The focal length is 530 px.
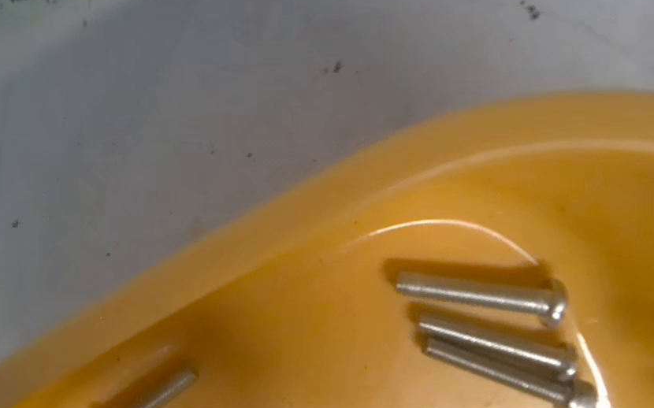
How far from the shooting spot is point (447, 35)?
123mm

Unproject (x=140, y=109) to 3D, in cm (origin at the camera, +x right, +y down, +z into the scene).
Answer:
(-4.5, -2.1, 12.1)

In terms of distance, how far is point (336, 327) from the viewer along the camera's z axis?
126mm

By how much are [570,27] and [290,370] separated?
9.1 cm

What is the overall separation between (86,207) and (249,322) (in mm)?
48

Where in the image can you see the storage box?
[623, 120]

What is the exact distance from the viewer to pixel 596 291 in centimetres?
12.4

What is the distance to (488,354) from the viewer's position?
127mm

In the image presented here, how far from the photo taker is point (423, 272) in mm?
125

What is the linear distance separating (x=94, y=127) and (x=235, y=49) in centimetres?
3.8

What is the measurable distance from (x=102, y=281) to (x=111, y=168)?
0.089 ft

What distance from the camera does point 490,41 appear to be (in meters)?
0.12

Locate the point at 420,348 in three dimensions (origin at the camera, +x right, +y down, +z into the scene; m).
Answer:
(0.020, 0.032, 0.127)

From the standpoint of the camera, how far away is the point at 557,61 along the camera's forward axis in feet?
0.41

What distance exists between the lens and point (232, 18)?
0.12 m
